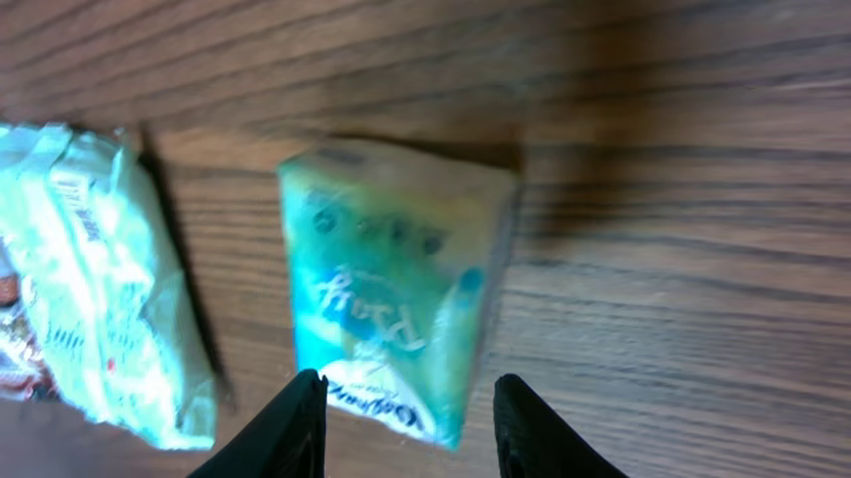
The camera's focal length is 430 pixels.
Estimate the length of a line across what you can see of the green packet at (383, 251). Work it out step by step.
Real size ≈ 7.0 cm
Edge pixels: (348, 410), (406, 149)
Size in pixels = √((406 - 348)² + (410 - 149)²) = 267 px
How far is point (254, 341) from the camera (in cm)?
16.7
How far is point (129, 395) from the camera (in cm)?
15.8
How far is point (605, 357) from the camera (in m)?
0.120
